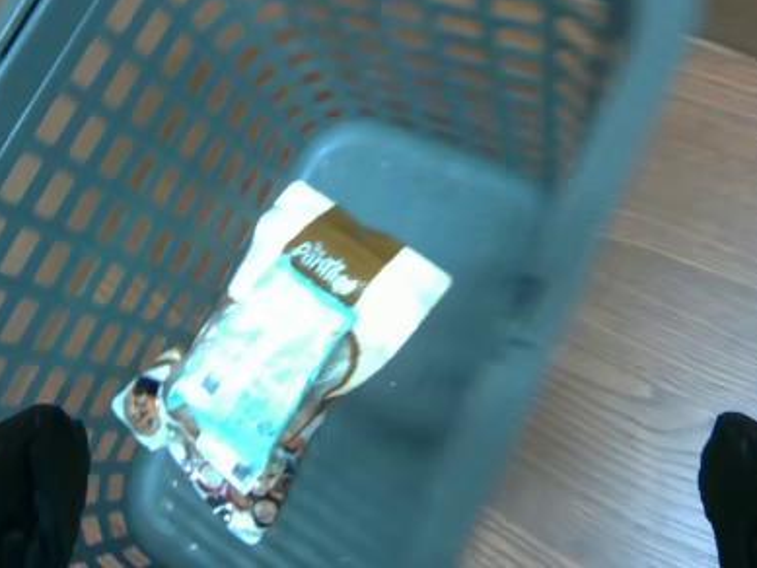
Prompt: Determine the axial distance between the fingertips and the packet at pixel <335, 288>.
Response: 315 millimetres.

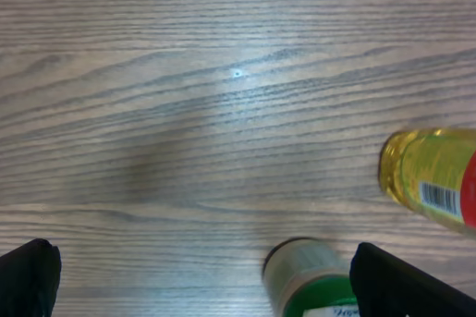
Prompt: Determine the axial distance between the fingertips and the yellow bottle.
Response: 88 millimetres.

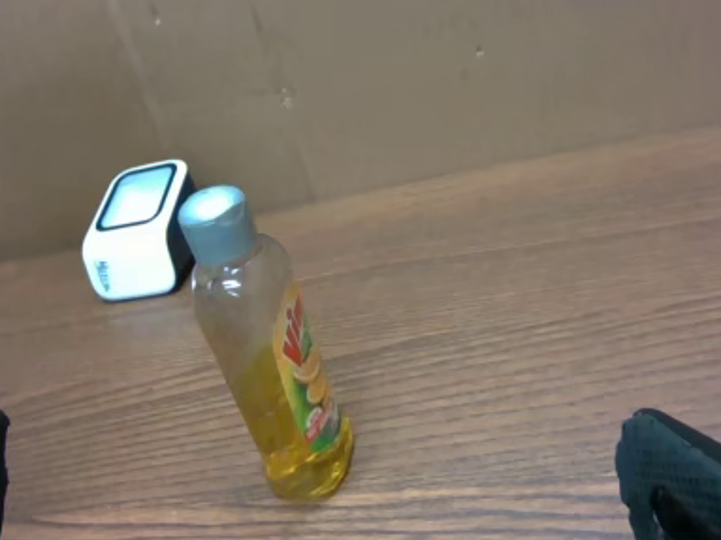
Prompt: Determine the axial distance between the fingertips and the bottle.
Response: 158 millimetres.

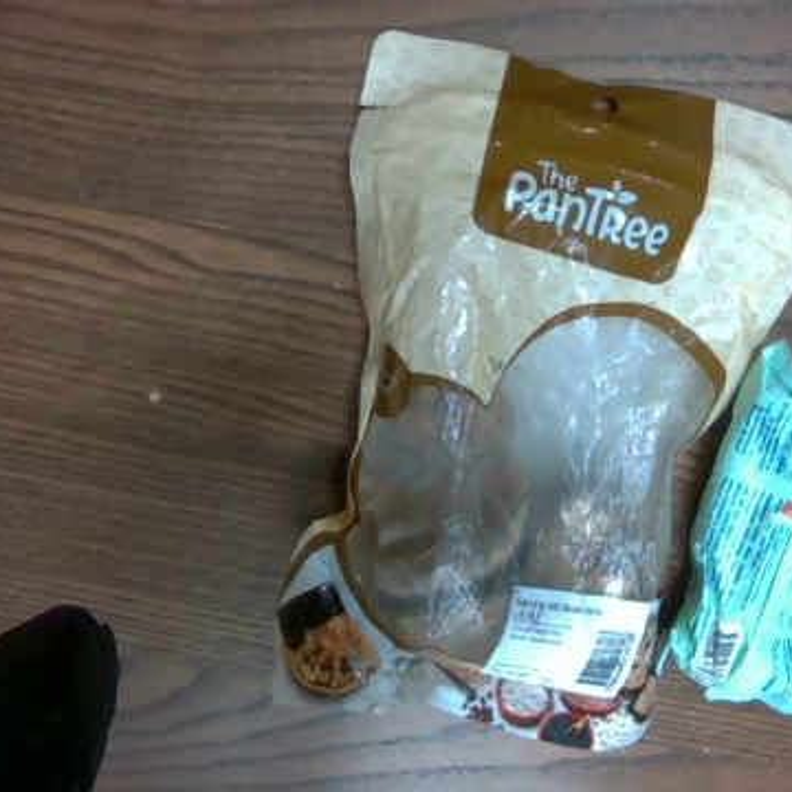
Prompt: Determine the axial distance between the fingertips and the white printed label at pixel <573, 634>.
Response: 102 millimetres.

